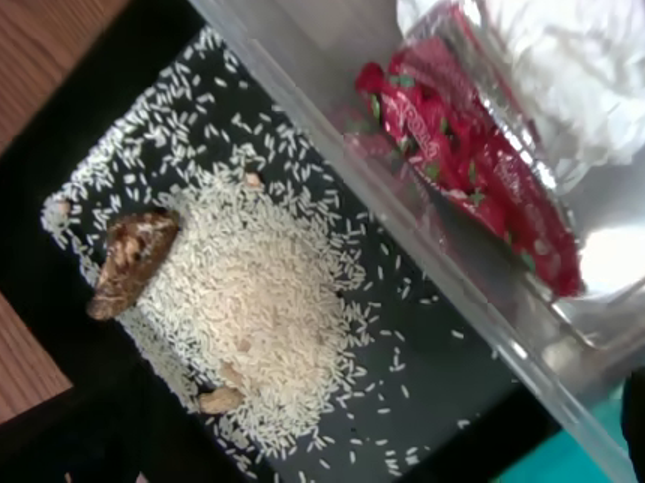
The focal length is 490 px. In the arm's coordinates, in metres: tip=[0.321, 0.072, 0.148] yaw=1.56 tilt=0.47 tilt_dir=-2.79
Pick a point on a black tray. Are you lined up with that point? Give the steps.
Black tray: at (33, 272)
Where the gripper would land: (443, 276)
Offset right in the image ≈ -0.226 m
Offset up in the image ≈ -0.004 m
Image right, in the arm's axes = (cos(yaw), sin(yaw)) = (cos(1.56), sin(1.56)) = (0.011, 1.000)
Image up, in the arm's axes = (-sin(yaw), cos(yaw)) = (-1.000, 0.011)
Move = offset right × image right + offset up × image up = -0.226 × (0.011, 1.000) + (-0.004) × (-1.000, 0.011) = (0.002, -0.226) m
Target = tip + move = (0.321, 0.072) + (0.002, -0.226) = (0.323, -0.154) m
Distance to move = √(0.002² + (-0.226)²) = 0.226 m
Lined up (within 0.02 m)? 0.226 ≥ 0.02, so no
